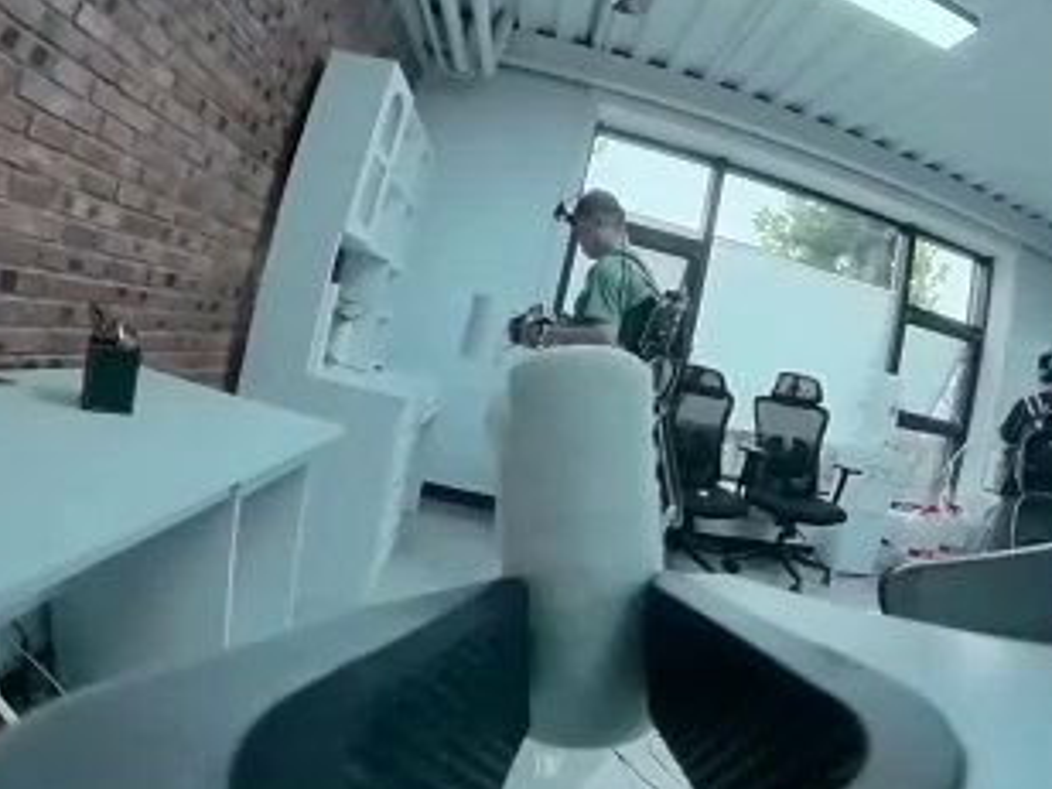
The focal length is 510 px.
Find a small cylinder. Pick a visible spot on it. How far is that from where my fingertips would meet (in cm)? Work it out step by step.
Where the fingertips would meet: pixel (613, 565), depth ≈ 11.0 cm
Small cylinder: pixel (582, 476), depth ≈ 10.2 cm
Ahead = object depth − fingertip depth = 10.2 − 11.0 = -0.8 cm
Right of the fingertips ≈ -0.7 cm
Down from the fingertips ≈ -2.3 cm
Straight-line distance = √(ahead² + right² + down²) = √((-0.8)² + (-0.7)² + (-2.3)²) = 2.5 cm
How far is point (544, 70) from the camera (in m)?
2.897
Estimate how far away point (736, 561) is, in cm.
271.6
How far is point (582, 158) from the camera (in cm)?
303.4
